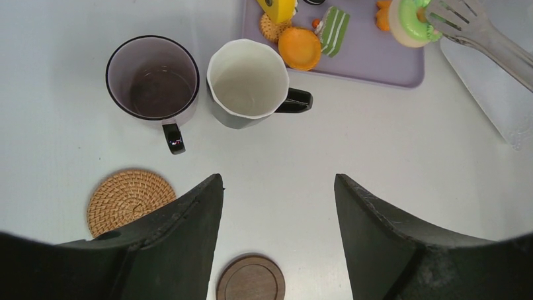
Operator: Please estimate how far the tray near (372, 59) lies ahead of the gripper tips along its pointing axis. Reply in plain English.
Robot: 31.8 centimeters in the pointing direction.
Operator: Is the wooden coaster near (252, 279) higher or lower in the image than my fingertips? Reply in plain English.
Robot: The wooden coaster near (252, 279) is lower in the image.
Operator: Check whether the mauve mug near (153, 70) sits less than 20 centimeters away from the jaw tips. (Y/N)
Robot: N
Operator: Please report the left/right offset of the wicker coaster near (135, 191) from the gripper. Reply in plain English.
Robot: Around 17.6 centimeters to the left.
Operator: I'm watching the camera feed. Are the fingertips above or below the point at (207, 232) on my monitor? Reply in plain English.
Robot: The fingertips appear above the point at (207, 232) in the shot.
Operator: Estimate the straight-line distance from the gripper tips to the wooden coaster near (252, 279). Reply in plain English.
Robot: Looks like 27.1 centimeters.
